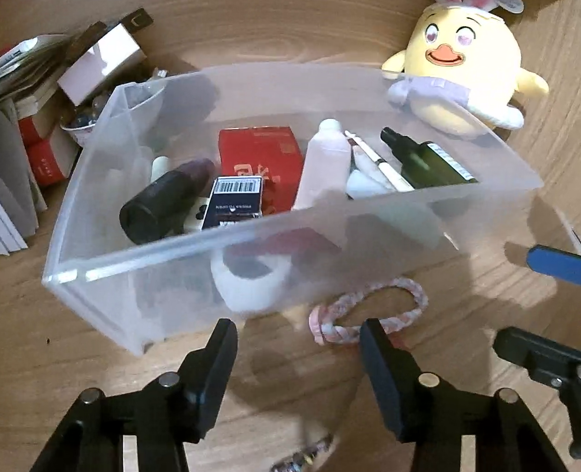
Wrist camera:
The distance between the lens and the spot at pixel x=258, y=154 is 181 millimetres.
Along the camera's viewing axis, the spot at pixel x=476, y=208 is 126 millimetres out.
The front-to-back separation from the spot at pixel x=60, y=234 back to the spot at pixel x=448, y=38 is 149 millimetres.
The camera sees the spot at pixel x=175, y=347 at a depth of 128 millimetres.
